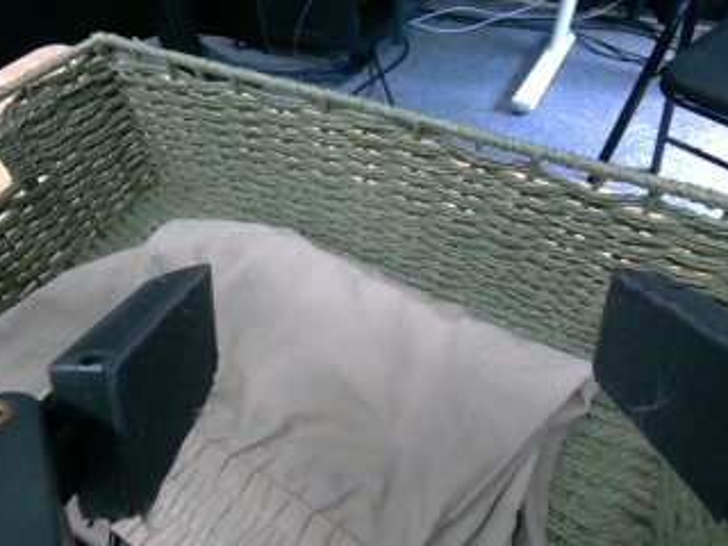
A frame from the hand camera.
What's the z-distance of the cloth at <331, 376> from the camera in m? Just the number. -> 0.249
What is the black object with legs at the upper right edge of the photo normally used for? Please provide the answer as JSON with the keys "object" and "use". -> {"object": "chair", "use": "sitting"}
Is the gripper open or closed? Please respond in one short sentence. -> The gripper is open.
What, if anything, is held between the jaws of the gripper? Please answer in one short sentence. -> The gripper is not holding anything between its jaws.
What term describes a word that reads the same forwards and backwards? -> A palindrome
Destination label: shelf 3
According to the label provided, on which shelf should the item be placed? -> Shelf 3
